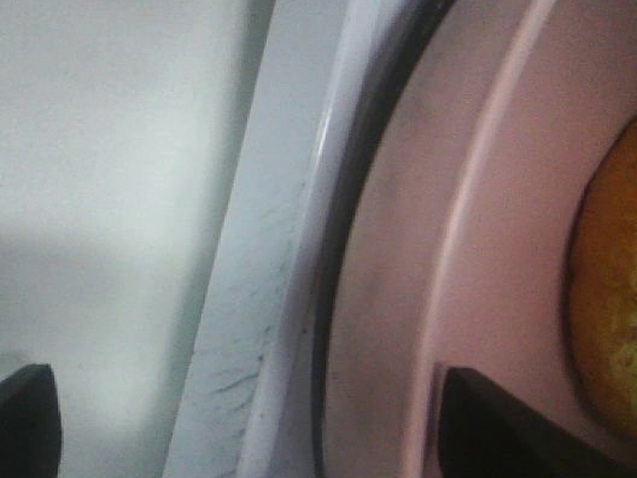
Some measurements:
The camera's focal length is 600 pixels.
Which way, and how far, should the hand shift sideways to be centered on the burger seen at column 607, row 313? My estimate is 8.6 centimeters to the right.
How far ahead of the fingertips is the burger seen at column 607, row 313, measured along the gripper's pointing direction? 2.7 centimeters ahead.
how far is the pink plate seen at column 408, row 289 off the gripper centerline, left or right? Close to 2.2 centimeters to the right.
